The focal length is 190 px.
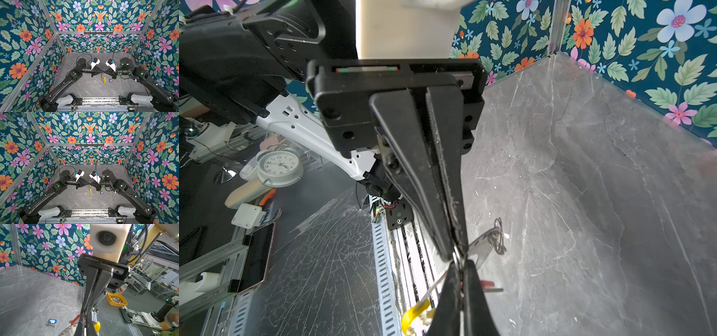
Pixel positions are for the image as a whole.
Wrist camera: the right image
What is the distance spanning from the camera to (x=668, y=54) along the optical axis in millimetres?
475

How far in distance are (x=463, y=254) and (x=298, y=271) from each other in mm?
631

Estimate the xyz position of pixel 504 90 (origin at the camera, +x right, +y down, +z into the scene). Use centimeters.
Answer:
(16.5, -25.3, 70.9)

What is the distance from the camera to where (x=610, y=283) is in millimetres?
358

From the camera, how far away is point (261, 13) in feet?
0.529

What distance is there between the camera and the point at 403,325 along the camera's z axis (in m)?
0.168

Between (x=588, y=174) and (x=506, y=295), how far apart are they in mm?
335

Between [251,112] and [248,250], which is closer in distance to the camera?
[251,112]

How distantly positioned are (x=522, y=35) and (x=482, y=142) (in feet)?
1.482

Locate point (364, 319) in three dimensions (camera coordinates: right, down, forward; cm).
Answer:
(-20.9, 31.9, 40.7)

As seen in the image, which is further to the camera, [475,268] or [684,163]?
[684,163]

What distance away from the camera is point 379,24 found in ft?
0.283

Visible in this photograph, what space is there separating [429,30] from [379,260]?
0.506 meters

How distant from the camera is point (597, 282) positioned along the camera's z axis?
36.2cm

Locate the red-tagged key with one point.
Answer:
[485, 283]

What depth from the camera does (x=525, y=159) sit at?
536 mm

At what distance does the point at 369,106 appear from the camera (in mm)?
100
